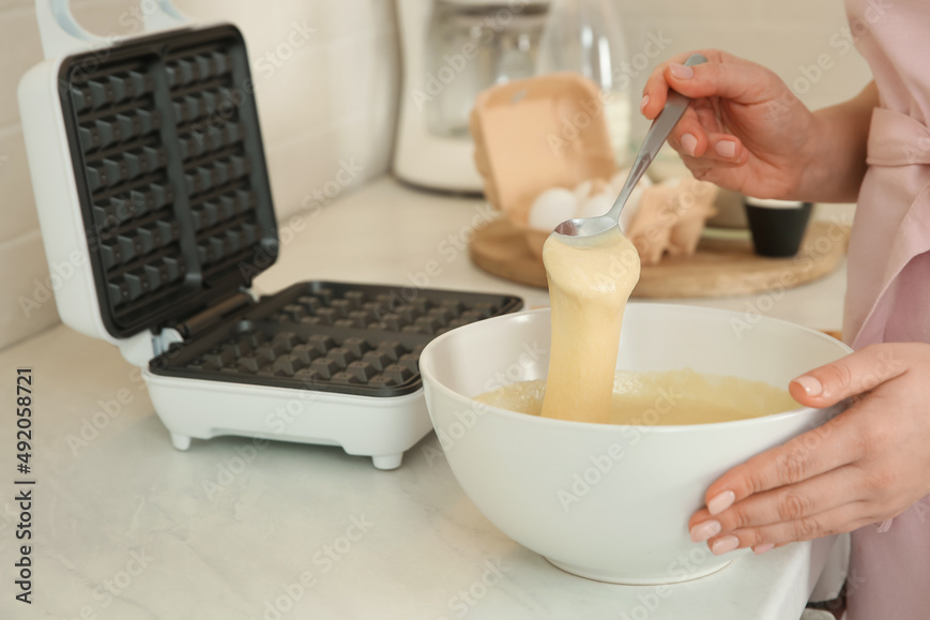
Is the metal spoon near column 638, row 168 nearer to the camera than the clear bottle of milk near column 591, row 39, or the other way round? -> The metal spoon
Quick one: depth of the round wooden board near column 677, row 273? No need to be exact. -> About 1.3 metres
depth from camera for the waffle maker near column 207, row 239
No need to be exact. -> About 1.1 metres
